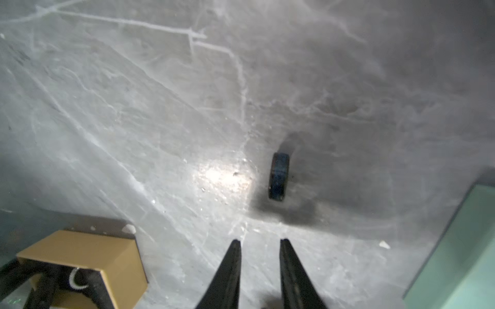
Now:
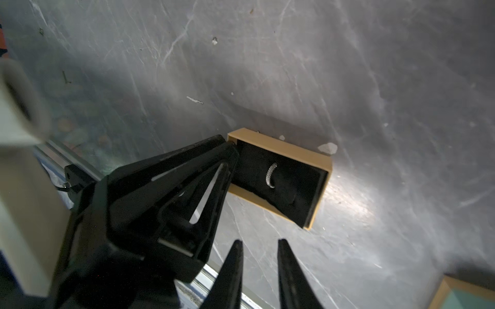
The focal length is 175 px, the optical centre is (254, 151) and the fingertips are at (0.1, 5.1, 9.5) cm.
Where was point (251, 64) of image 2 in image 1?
[34, 172]
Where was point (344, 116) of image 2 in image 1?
[123, 200]
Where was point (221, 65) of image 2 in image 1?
[12, 176]
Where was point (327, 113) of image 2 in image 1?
[111, 201]
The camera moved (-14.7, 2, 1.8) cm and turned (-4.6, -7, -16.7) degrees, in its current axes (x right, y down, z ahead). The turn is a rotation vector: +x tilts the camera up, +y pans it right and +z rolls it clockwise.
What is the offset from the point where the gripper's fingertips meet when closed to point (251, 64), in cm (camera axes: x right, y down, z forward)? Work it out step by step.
In image 1: (34, 172)
Lens distortion: small
Corrected for the turn = (34, 172) rotated by (4.6, 7, 16.7) degrees = (85, 103)
Disparity in x = 85 - 251 = -166 px
Pixels from centre = 85 - 254 = -169 px
Depth = (focal length * move right - pixels from centre * move ahead) / disparity = (175 * (-14.7) - (-169) * 1.8) / (-166) = (-2572.5 - (-304.2)) / (-166) = -2268.3 / (-166) = 13.7 cm
Right of the camera ~ -0.3 cm
Down from the camera ~ -6.3 cm
Offset = (right, down, depth) - fingertips = (-0.3, -6.3, 13.7) - (0.1, 5.1, 9.5) = (-0.4, -11.4, 4.2) cm
Between the fingers? no
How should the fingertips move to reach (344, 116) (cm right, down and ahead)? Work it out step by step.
In image 1: (123, 200)
Lens distortion: small
Corrected for the turn = (123, 200) rotated by (4.6, 7, 16.7) degrees = (149, 149)
Disparity in x = 149 - 344 = -195 px
Pixels from centre = 149 - 254 = -105 px
Depth = (focal length * move right - pixels from centre * move ahead) / disparity = (175 * (-14.7) - (-105) * 1.8) / (-195) = (-2572.5 - (-189)) / (-195) = -2383.5 / (-195) = 12.2 cm
Right of the camera ~ 6.2 cm
Down from the camera ~ -2.3 cm
Offset = (right, down, depth) - fingertips = (6.2, -2.3, 12.2) - (0.1, 5.1, 9.5) = (6.1, -7.4, 2.7) cm
Between the fingers? no
